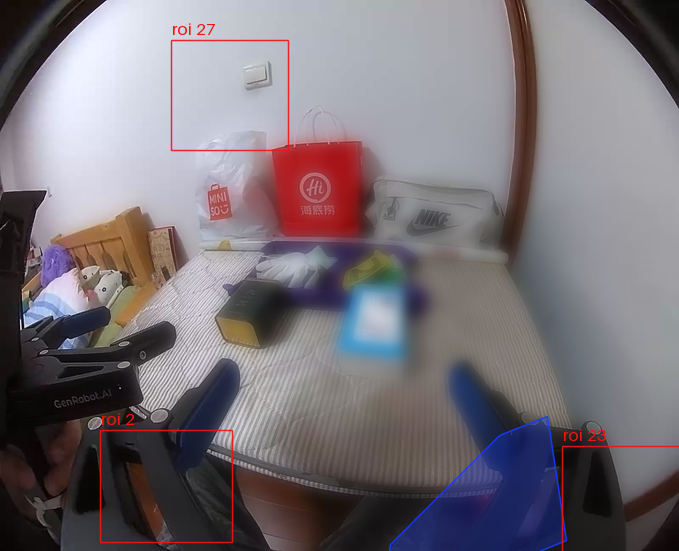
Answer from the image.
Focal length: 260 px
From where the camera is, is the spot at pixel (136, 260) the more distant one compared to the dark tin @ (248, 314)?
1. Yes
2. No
1
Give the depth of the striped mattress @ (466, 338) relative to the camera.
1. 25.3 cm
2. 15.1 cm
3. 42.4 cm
3
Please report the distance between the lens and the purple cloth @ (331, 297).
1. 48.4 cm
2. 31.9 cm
1
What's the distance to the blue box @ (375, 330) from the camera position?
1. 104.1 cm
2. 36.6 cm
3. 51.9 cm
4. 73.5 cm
2
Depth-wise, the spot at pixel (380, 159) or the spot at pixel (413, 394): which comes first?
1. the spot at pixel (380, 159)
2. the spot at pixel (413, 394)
2
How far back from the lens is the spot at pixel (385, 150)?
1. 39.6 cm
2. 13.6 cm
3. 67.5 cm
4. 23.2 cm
3
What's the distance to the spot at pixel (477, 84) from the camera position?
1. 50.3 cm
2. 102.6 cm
1
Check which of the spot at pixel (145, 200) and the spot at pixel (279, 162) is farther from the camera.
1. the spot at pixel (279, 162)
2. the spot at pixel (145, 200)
2
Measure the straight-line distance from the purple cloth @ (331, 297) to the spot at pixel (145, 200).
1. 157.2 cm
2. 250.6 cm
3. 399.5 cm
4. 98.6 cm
4
